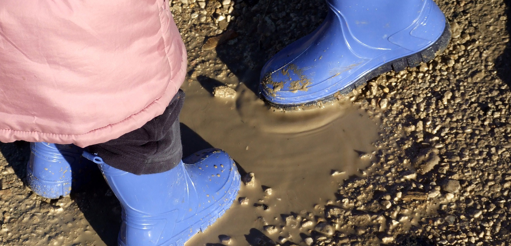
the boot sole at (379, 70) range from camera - 595 mm.
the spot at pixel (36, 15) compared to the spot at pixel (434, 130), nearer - The spot at pixel (36, 15).
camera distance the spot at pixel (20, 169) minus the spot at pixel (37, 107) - 190 mm.
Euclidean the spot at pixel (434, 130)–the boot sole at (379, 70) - 81 mm.
